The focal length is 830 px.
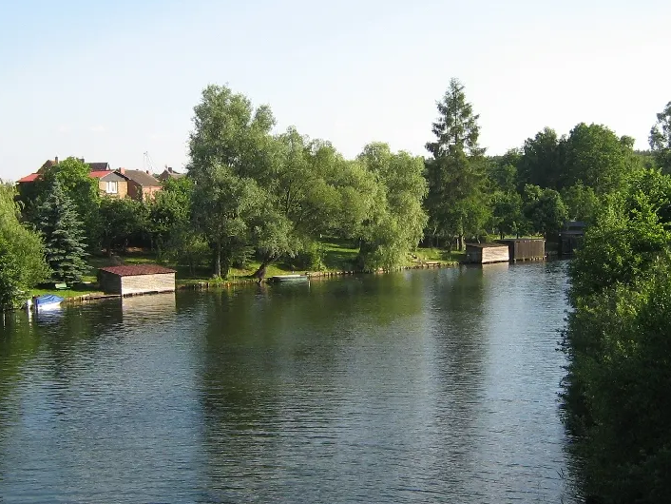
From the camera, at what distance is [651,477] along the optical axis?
48.0 ft

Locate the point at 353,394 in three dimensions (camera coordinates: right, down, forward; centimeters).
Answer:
(67, 545, 3213)

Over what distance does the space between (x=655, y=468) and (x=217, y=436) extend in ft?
49.4

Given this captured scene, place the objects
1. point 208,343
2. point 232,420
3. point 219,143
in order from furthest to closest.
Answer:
point 219,143 > point 208,343 > point 232,420

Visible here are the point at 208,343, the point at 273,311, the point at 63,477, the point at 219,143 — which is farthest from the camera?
the point at 219,143

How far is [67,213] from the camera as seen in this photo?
67.0 m

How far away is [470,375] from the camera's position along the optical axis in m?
35.5

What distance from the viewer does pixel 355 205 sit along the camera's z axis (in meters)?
78.5

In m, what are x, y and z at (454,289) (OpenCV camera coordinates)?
(10.12, 3.19, 71.43)

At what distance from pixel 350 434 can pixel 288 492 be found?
5.42 m

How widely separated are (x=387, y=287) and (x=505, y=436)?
1848 inches

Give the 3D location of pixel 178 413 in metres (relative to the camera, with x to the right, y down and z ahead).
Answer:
(-5.55, 5.68, 29.32)

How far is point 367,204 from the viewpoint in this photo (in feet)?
263

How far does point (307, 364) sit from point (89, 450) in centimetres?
1432

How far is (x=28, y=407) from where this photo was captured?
30162 millimetres

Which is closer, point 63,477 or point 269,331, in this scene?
point 63,477

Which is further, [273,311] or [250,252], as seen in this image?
[250,252]

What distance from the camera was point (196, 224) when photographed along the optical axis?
74.0m

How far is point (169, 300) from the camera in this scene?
64326 mm

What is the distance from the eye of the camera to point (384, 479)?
22.4 meters

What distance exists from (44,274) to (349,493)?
155 ft

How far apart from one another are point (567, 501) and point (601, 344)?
185 inches

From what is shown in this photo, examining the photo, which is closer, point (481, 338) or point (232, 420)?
point (232, 420)
